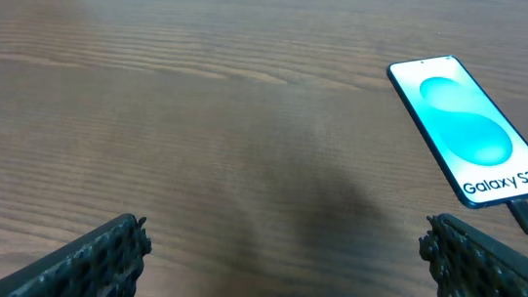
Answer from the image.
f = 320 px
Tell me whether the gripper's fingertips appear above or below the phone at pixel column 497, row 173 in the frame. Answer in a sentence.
The gripper's fingertips appear below the phone at pixel column 497, row 173 in the frame.
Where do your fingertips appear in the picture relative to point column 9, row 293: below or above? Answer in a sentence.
The fingertips appear above point column 9, row 293 in the picture.
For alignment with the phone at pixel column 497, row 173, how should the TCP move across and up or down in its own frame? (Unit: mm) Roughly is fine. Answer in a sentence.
It's 163 mm right and 66 mm down in the gripper's frame.
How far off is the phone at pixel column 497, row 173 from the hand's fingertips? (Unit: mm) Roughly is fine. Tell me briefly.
Roughly 215 mm.
